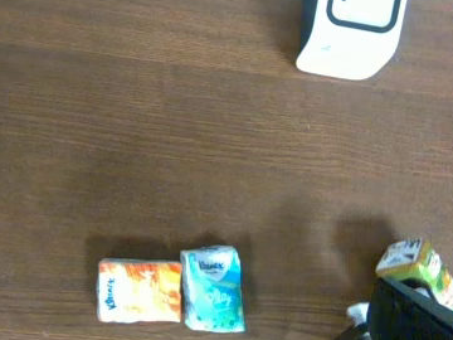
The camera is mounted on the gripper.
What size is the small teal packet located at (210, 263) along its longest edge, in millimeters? ~73 mm.
